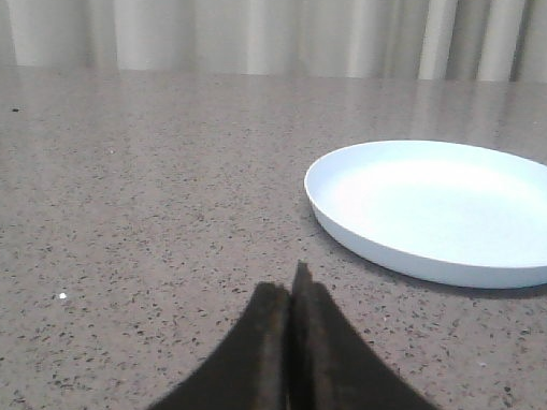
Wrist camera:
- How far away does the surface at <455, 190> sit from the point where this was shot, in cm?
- 38.0 cm.
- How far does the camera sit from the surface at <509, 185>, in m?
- 0.376 m.
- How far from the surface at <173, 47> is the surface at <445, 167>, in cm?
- 46.6 cm.
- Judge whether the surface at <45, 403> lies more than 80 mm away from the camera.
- Yep.
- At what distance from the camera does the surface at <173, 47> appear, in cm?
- 73.1 cm.
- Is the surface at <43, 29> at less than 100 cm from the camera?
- Yep.
